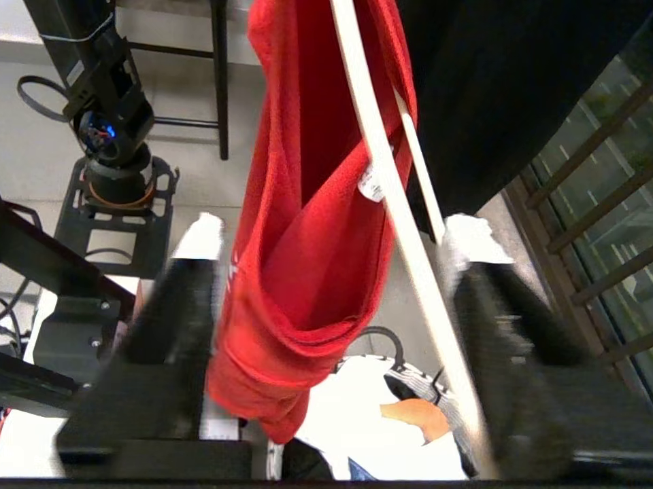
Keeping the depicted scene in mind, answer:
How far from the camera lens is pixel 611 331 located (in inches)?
34.17

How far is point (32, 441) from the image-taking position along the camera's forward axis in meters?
0.31

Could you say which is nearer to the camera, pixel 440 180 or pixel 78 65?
pixel 78 65

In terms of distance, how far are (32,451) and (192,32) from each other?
4.959ft

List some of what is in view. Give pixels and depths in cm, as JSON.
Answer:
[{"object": "black garment", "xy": [507, 87], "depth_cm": 51.7}]

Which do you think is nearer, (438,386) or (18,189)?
(438,386)

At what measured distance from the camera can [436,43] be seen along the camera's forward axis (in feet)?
1.67

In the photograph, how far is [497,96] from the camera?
0.53m

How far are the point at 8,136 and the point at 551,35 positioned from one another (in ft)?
4.82

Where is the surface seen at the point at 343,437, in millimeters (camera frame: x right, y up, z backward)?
(24, -286, -652)

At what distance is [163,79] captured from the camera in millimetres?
1562

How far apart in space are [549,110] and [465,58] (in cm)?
12.3

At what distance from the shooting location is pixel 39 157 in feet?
4.16

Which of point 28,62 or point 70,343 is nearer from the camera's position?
point 70,343

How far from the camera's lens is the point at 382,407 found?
0.70 metres

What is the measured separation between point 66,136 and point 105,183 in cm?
94.9

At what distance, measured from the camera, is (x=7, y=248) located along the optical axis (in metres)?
0.25

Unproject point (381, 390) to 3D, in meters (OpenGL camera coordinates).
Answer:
(0.087, -0.236, -0.718)
